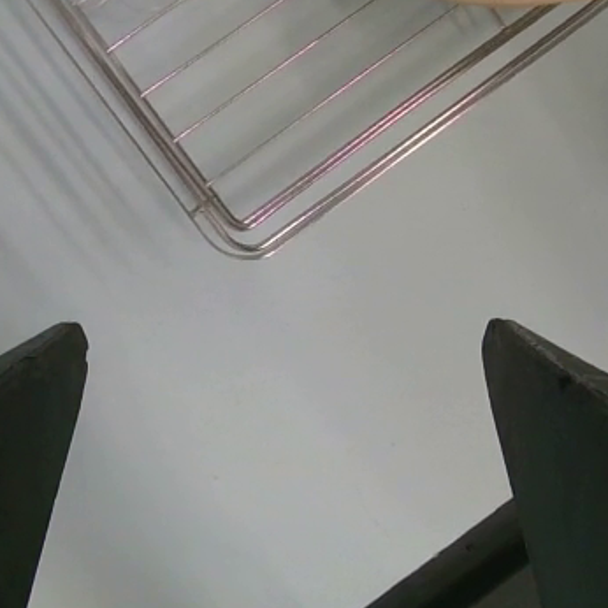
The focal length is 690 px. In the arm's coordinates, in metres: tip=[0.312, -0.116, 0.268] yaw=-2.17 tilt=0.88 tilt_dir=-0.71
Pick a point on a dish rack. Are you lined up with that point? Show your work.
Dish rack: at (297, 74)
Spot straight below the gripper: (229, 275)
Error right in the image ≈ 0.040 m
Error up in the image ≈ 0.117 m
Image right, in the arm's axes = (cos(yaw), sin(yaw)) = (cos(-2.17), sin(-2.17)) = (-0.564, -0.826)
Image up, in the arm's axes = (-sin(yaw), cos(yaw)) = (0.826, -0.564)
Move = error right × image right + error up × image up = 0.040 × (-0.564, -0.826) + 0.117 × (0.826, -0.564) = (0.074, -0.099) m
New position = tip + move = (0.312, -0.116) + (0.074, -0.099) = (0.386, -0.215) m
Length of the move = √(0.074² + (-0.099)²) = 0.124 m
Lined up (within 0.02 m)? 0.124 ≥ 0.02, so no
